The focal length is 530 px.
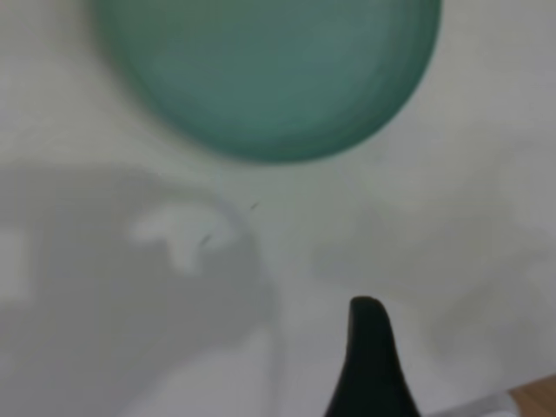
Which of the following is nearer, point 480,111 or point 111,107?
point 111,107

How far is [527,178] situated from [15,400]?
0.344 meters

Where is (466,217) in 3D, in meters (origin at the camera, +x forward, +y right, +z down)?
(0.359, 0.122, 0.002)

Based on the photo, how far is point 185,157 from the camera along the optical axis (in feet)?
0.978

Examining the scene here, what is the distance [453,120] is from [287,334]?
17.6cm

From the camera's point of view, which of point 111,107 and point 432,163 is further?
point 432,163

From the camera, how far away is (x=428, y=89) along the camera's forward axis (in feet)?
1.137

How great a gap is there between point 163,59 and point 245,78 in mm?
46

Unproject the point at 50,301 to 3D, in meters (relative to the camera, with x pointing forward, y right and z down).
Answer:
(0.278, -0.120, 0.045)

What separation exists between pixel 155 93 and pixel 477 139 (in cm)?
21.2

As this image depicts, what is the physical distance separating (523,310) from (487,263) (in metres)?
0.046

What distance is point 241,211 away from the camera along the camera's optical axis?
12.17 inches

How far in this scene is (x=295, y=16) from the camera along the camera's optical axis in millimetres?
314

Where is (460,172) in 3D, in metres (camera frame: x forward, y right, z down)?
(0.356, 0.117, -0.028)

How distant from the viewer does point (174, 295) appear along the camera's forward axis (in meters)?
0.298

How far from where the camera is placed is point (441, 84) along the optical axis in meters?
0.350

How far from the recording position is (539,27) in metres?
0.374

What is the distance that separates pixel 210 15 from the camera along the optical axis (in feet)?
0.979

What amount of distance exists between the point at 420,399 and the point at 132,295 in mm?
197

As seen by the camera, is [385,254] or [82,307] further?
[385,254]

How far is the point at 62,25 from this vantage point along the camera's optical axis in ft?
0.913
